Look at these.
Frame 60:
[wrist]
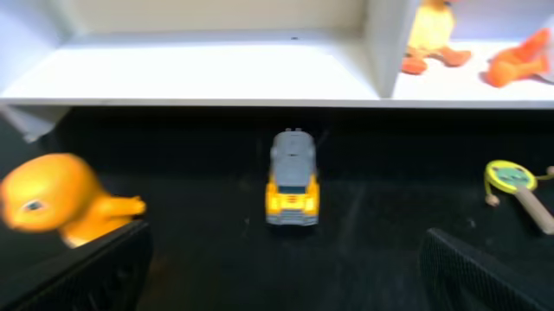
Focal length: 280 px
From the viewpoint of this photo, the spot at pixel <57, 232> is 34.1 centimetres away.
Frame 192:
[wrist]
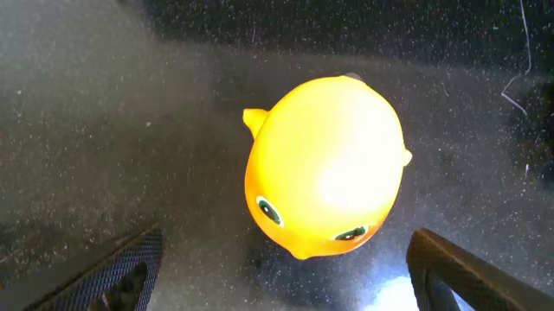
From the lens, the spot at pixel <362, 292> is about 20.1 centimetres away.
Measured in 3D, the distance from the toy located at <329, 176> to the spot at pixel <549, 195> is 21.9 centimetres.
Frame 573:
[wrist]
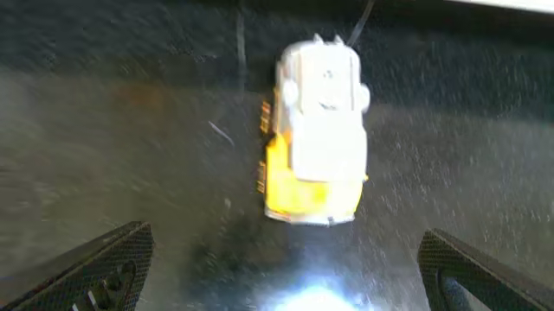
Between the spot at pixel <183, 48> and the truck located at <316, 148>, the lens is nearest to the truck located at <316, 148>.
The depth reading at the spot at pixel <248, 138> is 21.2 centimetres.
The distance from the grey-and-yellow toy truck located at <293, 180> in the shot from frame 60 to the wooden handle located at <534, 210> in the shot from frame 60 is 27.5 centimetres.
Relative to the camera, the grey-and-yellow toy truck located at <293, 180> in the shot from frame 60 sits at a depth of 29.5 centimetres.
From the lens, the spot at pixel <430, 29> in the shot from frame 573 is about 25.8 centimetres away.
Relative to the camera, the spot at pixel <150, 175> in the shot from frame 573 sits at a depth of 19.7 centimetres.
